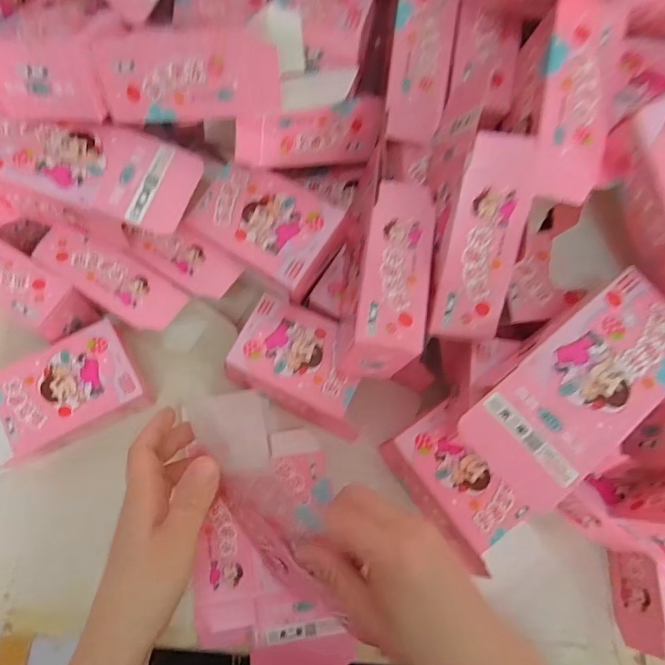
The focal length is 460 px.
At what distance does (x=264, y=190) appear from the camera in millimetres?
370

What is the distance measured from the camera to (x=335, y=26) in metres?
0.352

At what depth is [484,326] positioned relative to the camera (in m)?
0.329

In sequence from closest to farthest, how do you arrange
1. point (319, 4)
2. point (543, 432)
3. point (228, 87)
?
point (543, 432), point (228, 87), point (319, 4)

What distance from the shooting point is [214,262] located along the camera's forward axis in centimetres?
36.4

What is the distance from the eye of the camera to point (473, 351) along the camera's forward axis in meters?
0.345

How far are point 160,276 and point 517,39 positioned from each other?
1.037 ft

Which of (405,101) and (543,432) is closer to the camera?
(543,432)

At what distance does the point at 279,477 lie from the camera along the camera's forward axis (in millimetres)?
370

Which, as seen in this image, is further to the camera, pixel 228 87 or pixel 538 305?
pixel 538 305

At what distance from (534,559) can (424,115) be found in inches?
14.06

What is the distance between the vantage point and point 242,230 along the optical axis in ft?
1.186

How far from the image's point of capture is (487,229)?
12.37 inches

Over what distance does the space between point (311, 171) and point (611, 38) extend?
0.227m

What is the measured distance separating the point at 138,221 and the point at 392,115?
0.660ft

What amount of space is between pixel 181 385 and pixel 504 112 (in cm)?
33.7

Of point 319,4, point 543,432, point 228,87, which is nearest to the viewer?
point 543,432

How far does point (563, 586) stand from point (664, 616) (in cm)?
6.4

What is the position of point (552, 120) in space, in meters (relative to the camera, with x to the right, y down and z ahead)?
(0.136, -0.131, 0.319)

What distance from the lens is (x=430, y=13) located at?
0.369 meters

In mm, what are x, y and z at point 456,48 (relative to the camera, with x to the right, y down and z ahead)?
(89, -207, 374)

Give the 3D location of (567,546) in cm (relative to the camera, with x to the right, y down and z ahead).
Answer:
(19.5, 18.1, 38.6)

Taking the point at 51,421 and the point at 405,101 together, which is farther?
the point at 405,101
